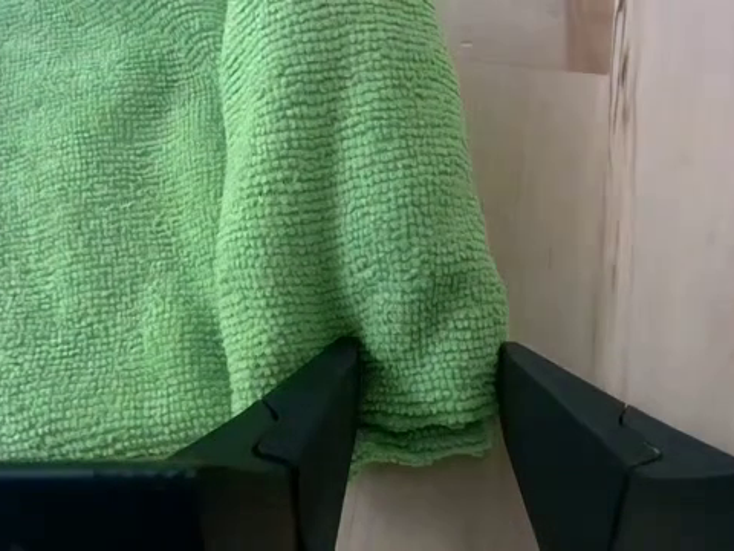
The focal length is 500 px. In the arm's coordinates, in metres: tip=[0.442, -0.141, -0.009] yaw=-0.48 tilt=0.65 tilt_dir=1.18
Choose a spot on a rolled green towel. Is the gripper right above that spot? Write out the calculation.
Rolled green towel: pixel (358, 230)
Going straight down, the gripper lands at: (436, 366)
Gap right in the picture ~ -0.014 m
Gap up in the picture ~ 0.023 m
Picture right, in the arm's axes = (cos(yaw), sin(yaw)) = (cos(-0.48), sin(-0.48)) = (0.887, -0.462)
Picture up, in the arm's axes = (-sin(yaw), cos(yaw)) = (0.462, 0.887)
Move = gap right * picture right + gap up * picture up = -0.014 * (0.887, -0.462) + 0.023 * (0.462, 0.887) = (-0.002, 0.027) m
New position = tip + move = (0.442, -0.141) + (-0.002, 0.027) = (0.440, -0.114) m
Distance to move = sqrt((-0.002)**2 + 0.027**2) = 0.027 m
Lined up (within 0.02 m)? 0.027 >= 0.02, so no
